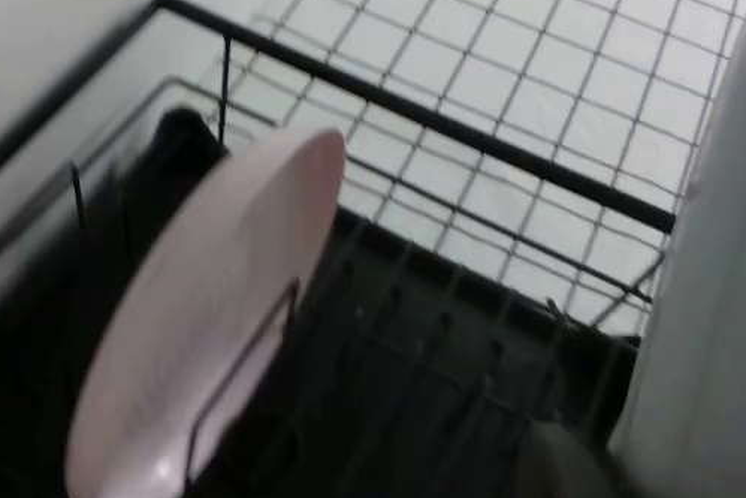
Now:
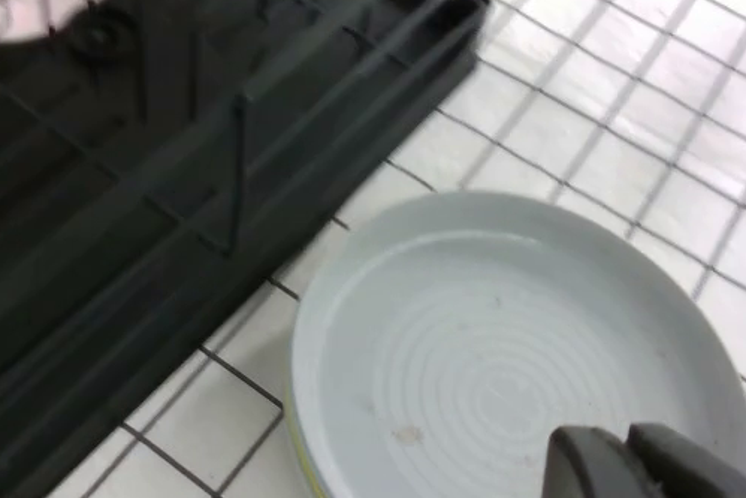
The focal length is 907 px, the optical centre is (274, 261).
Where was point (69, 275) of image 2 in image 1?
out of view
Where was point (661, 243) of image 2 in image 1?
out of view
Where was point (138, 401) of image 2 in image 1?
out of view
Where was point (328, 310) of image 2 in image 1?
out of view
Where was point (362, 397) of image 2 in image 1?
out of view
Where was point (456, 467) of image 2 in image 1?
out of view
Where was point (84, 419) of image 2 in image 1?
out of view
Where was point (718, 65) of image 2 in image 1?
out of view
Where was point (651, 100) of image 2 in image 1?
out of view
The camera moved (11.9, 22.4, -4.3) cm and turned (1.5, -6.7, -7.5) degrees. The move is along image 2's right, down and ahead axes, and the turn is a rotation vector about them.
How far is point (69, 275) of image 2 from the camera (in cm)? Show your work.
Match in image 1: out of view, so can't triangulate
Estimated depth: about 40.6 cm
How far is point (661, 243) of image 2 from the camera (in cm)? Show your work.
Match in image 1: out of view, so can't triangulate
Estimated depth: about 46.1 cm
